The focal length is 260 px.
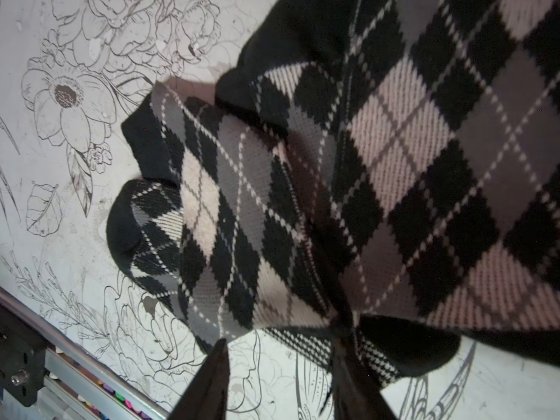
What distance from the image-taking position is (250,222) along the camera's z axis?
10.5 centimetres

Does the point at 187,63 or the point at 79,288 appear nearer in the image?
the point at 187,63

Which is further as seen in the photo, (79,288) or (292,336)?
(79,288)

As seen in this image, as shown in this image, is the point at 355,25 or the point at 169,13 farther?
the point at 169,13

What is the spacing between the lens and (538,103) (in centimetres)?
8.4

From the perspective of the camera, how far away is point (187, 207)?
0.14 metres

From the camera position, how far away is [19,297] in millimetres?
244

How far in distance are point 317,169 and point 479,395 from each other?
0.414ft

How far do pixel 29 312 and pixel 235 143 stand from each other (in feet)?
0.91

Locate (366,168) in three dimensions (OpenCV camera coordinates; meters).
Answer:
(0.031, -0.014, 0.095)

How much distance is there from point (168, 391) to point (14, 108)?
24.0 centimetres

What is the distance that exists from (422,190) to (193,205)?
0.10 metres

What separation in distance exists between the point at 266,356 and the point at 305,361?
0.081 feet

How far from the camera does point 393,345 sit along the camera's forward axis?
0.11 meters

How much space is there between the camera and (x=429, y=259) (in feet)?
0.29

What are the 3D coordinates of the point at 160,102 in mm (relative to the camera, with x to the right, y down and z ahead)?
(-64, -54, 139)

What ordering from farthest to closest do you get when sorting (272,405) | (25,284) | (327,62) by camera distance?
(25,284) > (272,405) > (327,62)

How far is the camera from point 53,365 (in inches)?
9.41

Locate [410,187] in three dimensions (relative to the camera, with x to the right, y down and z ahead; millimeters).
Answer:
(46, -7, 93)

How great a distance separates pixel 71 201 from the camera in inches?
7.91

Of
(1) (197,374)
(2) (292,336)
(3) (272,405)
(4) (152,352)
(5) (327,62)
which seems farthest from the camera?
(4) (152,352)

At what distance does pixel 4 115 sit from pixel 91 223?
4.70 inches

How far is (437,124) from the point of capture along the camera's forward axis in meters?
0.09
